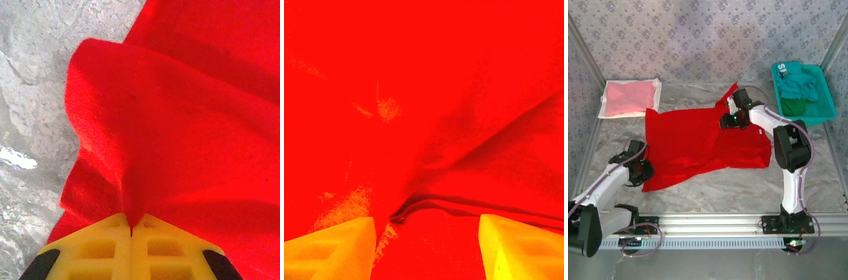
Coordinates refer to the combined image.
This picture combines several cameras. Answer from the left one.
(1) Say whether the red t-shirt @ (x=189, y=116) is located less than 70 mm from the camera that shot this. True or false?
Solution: false
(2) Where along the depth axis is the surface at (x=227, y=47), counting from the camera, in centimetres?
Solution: ~10.4 cm
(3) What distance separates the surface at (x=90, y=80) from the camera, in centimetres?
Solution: ~9.5 cm
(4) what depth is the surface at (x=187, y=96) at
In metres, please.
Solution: ~0.106 m
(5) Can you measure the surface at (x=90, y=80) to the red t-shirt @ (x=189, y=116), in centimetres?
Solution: ~4.8 cm
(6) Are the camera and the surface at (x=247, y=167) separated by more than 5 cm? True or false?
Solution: true
